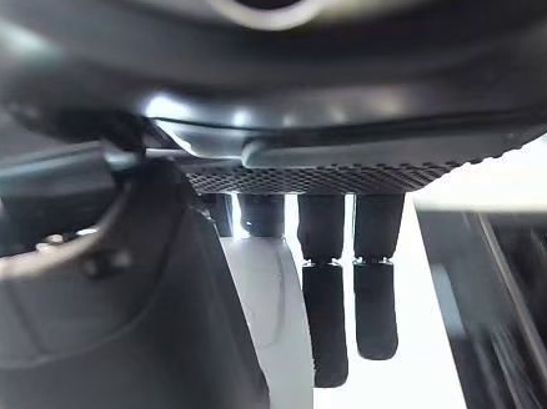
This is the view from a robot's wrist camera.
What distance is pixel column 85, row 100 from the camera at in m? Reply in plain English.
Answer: 0.056 metres, roughly.
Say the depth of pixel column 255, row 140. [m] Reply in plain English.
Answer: Estimated at 0.066 metres.
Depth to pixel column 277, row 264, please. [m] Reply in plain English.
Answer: Close to 0.137 metres.
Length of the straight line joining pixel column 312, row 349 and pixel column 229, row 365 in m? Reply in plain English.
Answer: Estimated: 0.079 metres.
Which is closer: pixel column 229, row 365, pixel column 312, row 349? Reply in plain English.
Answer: Pixel column 229, row 365, I think.
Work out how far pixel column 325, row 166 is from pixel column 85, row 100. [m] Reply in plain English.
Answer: Roughly 0.045 metres in a straight line.
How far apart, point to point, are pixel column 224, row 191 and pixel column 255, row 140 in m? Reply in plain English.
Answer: Somewhere around 0.062 metres.
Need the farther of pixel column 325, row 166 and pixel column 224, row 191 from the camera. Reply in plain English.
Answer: Pixel column 224, row 191, I'd say.
